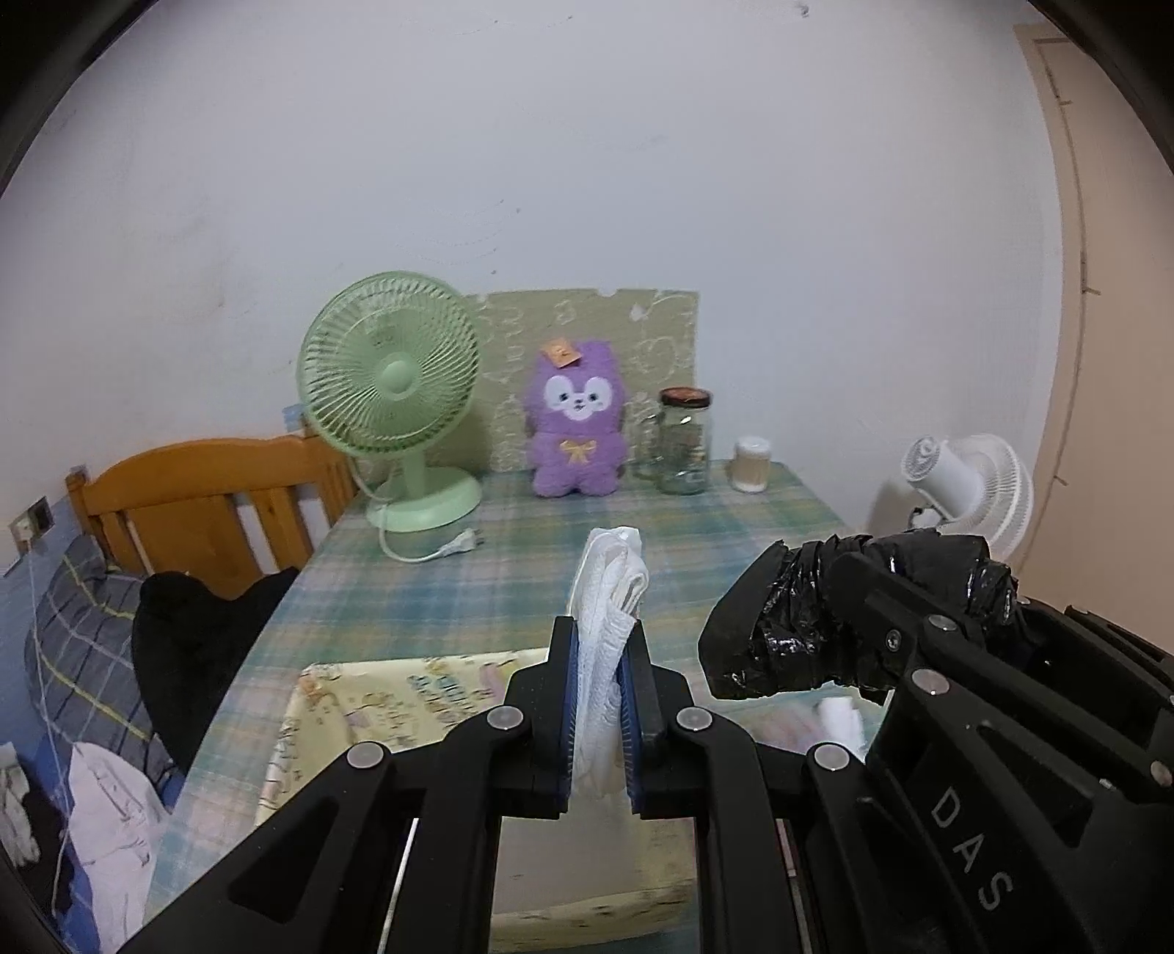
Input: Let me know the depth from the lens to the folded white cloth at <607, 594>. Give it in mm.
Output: I'd say 113 mm.
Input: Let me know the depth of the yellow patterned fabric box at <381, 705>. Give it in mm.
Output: I'd say 238 mm.
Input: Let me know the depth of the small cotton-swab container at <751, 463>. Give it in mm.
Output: I'd say 619 mm.
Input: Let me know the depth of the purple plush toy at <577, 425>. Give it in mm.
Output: I'd say 593 mm.
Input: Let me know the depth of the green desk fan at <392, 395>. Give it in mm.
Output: I'd say 434 mm.
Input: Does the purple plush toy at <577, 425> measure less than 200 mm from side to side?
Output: yes
